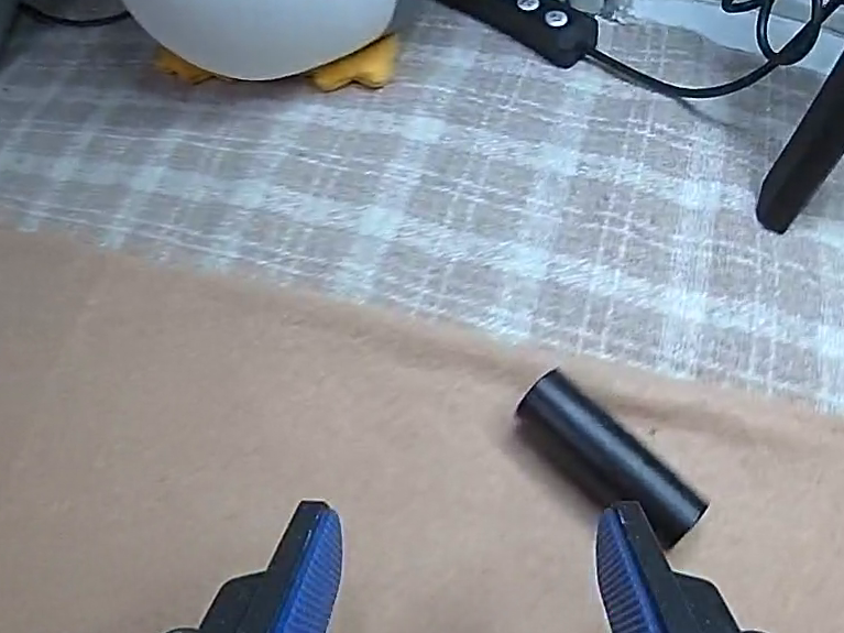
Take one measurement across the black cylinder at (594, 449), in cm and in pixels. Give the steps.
Real span ≈ 5.2 cm
Endpoints: (527, 391), (688, 532)
Span in pixels = √((688 − 527)² + (532 − 391)²) = 214 px
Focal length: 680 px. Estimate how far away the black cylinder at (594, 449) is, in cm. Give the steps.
Distance = focal length × real span / span in pixels = 680 × 5.2 / 214 = 16.5 cm
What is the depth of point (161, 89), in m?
0.252
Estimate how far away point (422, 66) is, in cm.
24.1
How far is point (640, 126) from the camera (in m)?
0.219
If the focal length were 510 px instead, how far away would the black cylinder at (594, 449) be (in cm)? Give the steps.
Distance = focal length × real span / span in pixels = 510 × 5.2 / 214 = 12.4 cm
